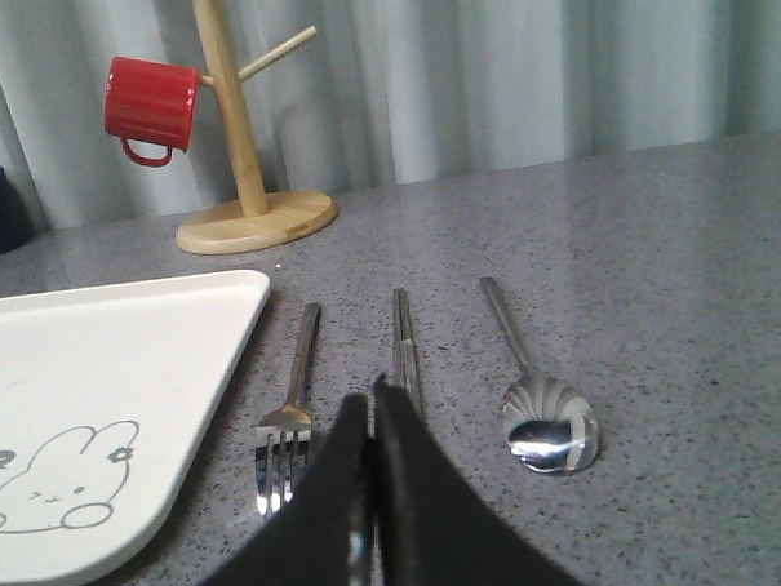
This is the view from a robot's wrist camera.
Operator: The tray at pixel column 91, row 387 within 65 centimeters of the fingers' ends? (Y/N)
Robot: Y
Operator: Robot self-check: advance 20 centimeters in gripper direction; still short of the spoon handle at pixel column 489, row 285? (Y/N)
Robot: Y
Operator: Side of the fork handle at pixel column 300, row 372 with respect to the end effector: left or right?
Robot: left
Operator: Relative to my gripper, is the spoon handle at pixel column 489, row 285 on the left or the right?
Robot: right
Operator: tcp to the fork handle at pixel column 300, row 372 along the approach axis, how far
Report lengths in cm. A rough figure will do.
Robot: 19 centimeters
